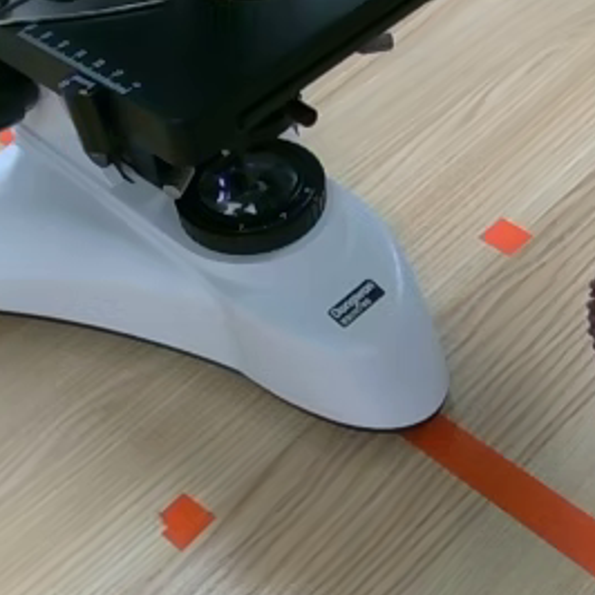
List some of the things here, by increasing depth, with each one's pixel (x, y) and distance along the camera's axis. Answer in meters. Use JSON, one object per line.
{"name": "orange tape square", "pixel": [184, 520], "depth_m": 0.369}
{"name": "orange tape square", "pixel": [506, 235], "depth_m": 0.447}

